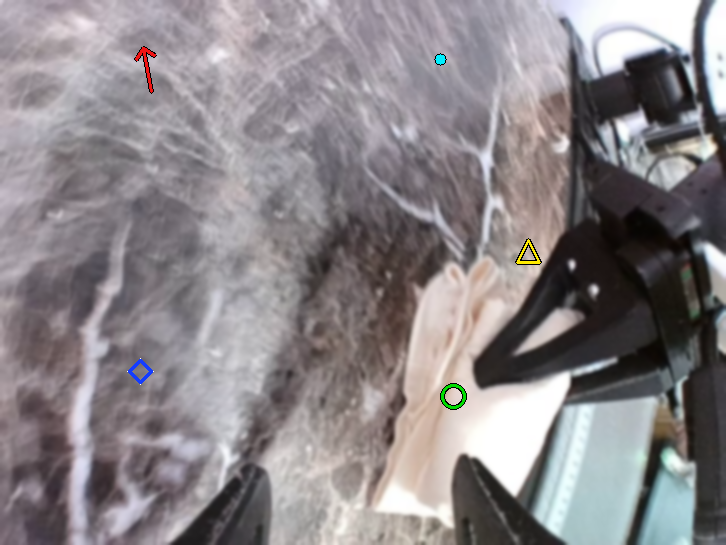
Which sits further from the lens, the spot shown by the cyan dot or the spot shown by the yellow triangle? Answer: spot shown by the yellow triangle
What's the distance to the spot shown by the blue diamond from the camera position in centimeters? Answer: 9.8
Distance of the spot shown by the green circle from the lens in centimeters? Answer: 15.2
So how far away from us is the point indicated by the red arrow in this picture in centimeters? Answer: 10.4
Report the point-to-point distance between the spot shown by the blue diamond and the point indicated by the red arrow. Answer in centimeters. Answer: 10.5
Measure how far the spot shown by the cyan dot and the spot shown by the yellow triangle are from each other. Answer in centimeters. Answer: 13.4
